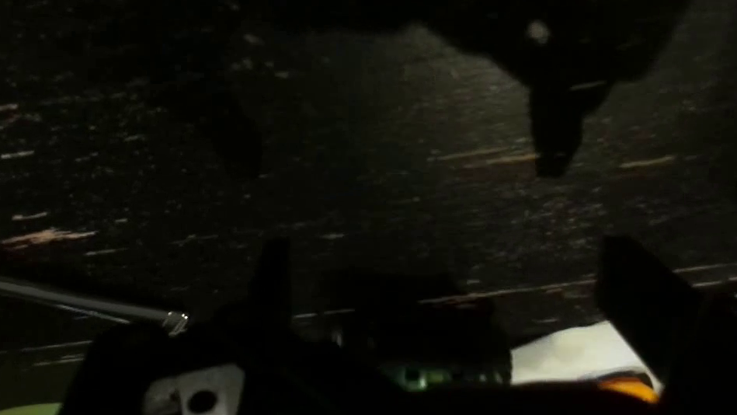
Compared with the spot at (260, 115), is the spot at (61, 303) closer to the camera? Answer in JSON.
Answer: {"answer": false}
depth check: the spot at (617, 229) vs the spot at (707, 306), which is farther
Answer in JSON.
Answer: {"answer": "spot at (617, 229)"}
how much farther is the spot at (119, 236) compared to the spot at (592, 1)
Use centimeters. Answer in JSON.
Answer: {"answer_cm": 5.1}
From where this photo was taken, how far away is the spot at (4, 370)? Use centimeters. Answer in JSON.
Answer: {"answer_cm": 25.0}
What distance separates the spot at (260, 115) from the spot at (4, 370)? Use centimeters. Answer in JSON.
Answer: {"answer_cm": 19.0}
